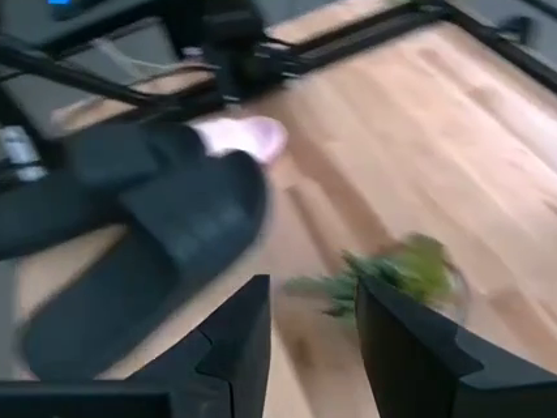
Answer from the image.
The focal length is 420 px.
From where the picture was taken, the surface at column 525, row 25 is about 69.8 cm away.
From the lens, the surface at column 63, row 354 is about 31.2 cm away.
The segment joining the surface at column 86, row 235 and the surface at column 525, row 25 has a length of 73.6 cm.
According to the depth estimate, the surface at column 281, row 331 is 46.9 cm from the camera.
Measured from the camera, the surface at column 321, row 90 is 73.1 cm away.
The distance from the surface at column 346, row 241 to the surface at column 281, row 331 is 13.9 cm.
